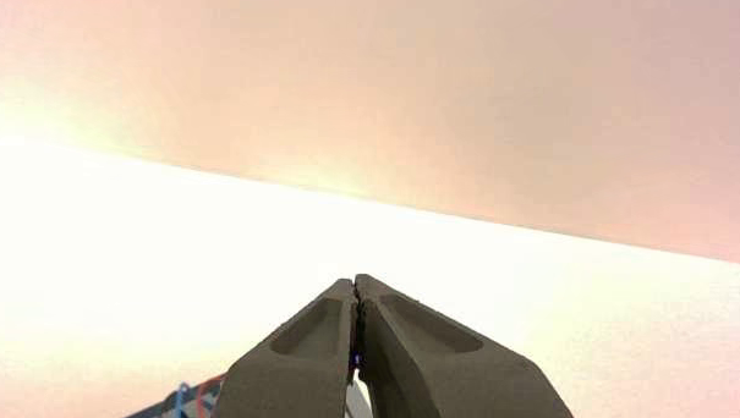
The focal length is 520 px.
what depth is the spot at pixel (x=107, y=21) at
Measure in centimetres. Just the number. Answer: 52.0
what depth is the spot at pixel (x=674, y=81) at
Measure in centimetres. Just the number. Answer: 44.8
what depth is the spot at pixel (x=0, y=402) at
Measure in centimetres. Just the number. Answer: 48.0
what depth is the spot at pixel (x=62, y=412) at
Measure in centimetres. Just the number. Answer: 47.6
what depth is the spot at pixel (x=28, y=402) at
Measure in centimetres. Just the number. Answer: 48.1
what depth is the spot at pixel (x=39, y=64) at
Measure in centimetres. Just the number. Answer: 59.0
